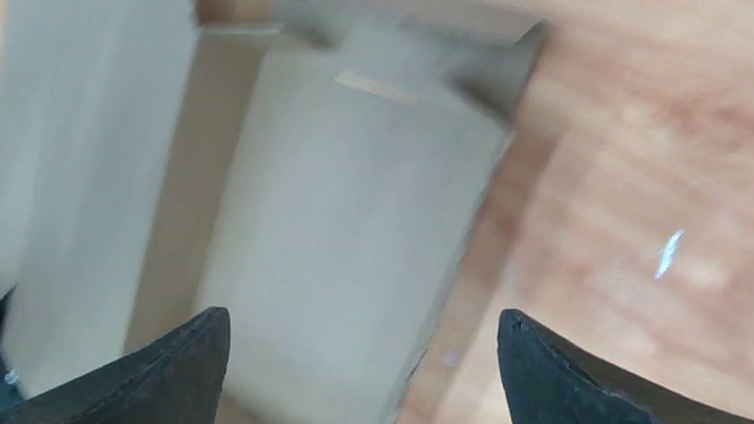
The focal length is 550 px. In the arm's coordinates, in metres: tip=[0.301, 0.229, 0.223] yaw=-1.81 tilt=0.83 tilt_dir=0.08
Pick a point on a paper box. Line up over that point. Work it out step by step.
Paper box: pixel (330, 237)
Going straight down, the gripper lands at: (464, 251)
Gap right in the image ≈ -0.093 m
Gap up in the image ≈ 0.006 m
Image right, in the arm's axes = (cos(yaw), sin(yaw)) = (cos(-1.81), sin(-1.81)) = (-0.237, -0.972)
Image up, in the arm's axes = (-sin(yaw), cos(yaw)) = (0.972, -0.237)
Move = gap right × image right + gap up × image up = -0.093 × (-0.237, -0.972) + 0.006 × (0.972, -0.237) = (0.028, 0.089) m
Target = tip + move = (0.301, 0.229) + (0.028, 0.089) = (0.329, 0.318) m
Length of the move = √(0.028² + 0.089²) = 0.093 m
Already lined up (within 0.02 m)? 0.093 ≥ 0.02, so no
